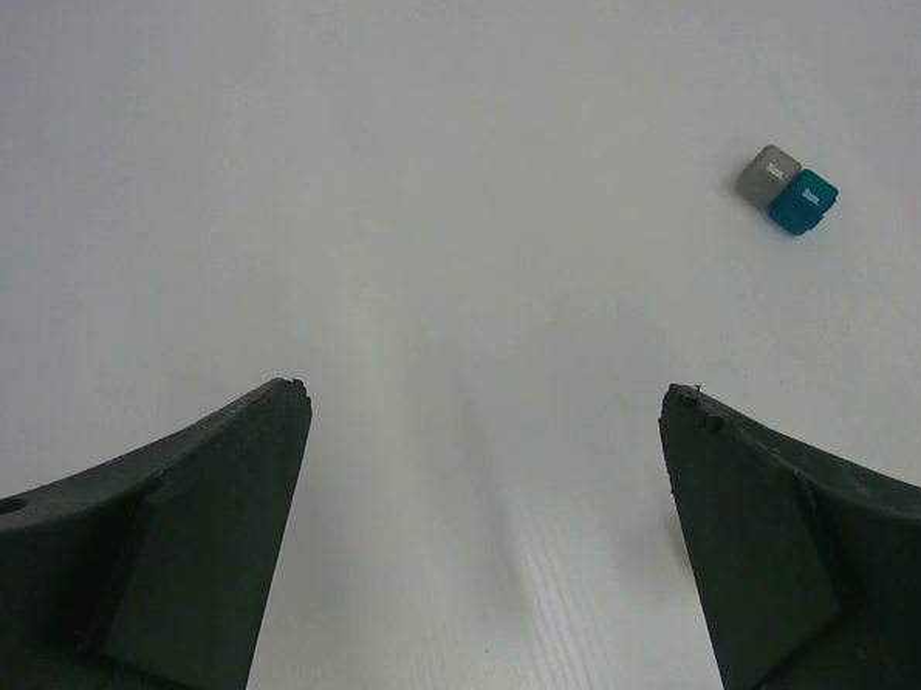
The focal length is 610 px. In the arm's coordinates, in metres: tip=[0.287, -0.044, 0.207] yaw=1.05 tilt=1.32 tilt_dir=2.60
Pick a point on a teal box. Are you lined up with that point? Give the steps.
Teal box: pixel (810, 195)
Going straight down, the gripper lands at: (467, 510)
Offset right in the image ≈ 0.219 m
Offset up in the image ≈ 0.193 m
Image right, in the arm's axes = (cos(yaw), sin(yaw)) = (cos(1.05), sin(1.05)) = (0.498, 0.867)
Image up, in the arm's axes = (-sin(yaw), cos(yaw)) = (-0.867, 0.498)
Move = offset right * image right + offset up * image up = 0.219 * (0.498, 0.867) + 0.193 * (-0.867, 0.498) = (-0.058, 0.286) m
New position = tip + move = (0.287, -0.044) + (-0.058, 0.286) = (0.229, 0.242) m
Length of the move = sqrt((-0.058)^2 + 0.286^2) = 0.292 m
Lined up (within 0.02 m)? 0.292 >= 0.02, so no
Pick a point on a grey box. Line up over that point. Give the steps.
Grey box: pixel (765, 178)
Going straight down, the gripper lands at: (467, 510)
Offset right in the image ≈ 0.193 m
Offset up in the image ≈ 0.206 m
Image right, in the arm's axes = (cos(yaw), sin(yaw)) = (cos(1.05), sin(1.05)) = (0.498, 0.867)
Image up, in the arm's axes = (-sin(yaw), cos(yaw)) = (-0.867, 0.498)
Move = offset right * image right + offset up * image up = 0.193 * (0.498, 0.867) + 0.206 * (-0.867, 0.498) = (-0.082, 0.270) m
New position = tip + move = (0.287, -0.044) + (-0.082, 0.270) = (0.205, 0.226) m
Length of the move = sqrt((-0.082)^2 + 0.270^2) = 0.282 m
Lined up already (within 0.02 m)? 0.282 >= 0.02, so no
